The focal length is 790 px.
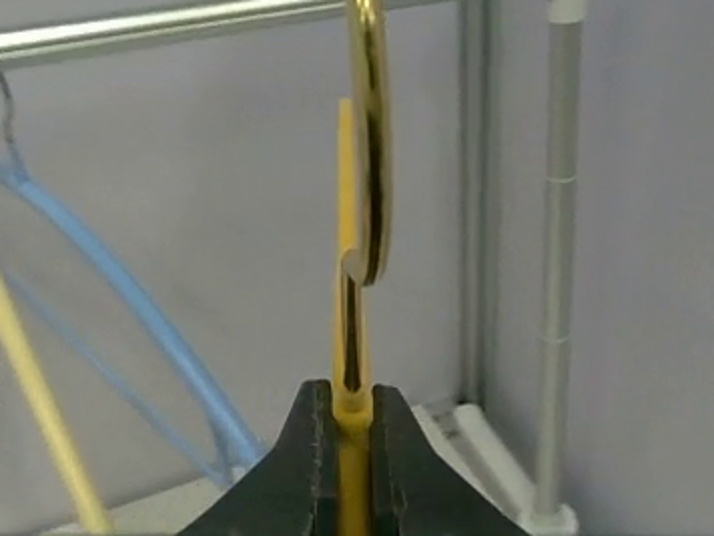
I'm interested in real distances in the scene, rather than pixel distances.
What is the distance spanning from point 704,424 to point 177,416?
501 millimetres

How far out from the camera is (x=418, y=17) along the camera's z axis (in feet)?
2.300

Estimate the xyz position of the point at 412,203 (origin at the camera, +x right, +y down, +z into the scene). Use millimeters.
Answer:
(55, -64, 794)

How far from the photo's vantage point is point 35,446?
756 millimetres

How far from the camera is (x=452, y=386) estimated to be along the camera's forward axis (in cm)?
93.8

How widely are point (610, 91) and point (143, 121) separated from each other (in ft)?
1.218

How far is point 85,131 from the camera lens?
64.0 cm

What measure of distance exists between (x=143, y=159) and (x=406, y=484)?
2.017ft

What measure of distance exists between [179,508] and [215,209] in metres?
0.326

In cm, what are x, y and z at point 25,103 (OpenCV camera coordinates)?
(-25.7, -12.7, 61.3)

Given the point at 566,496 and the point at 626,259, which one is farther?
the point at 566,496

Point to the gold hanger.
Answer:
(360, 73)

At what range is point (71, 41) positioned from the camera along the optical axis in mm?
382

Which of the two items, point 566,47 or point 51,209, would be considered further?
point 566,47

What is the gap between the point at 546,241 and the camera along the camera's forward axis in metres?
0.587

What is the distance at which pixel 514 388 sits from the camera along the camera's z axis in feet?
2.827

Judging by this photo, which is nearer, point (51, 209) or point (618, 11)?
point (51, 209)

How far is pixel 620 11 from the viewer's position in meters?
0.561
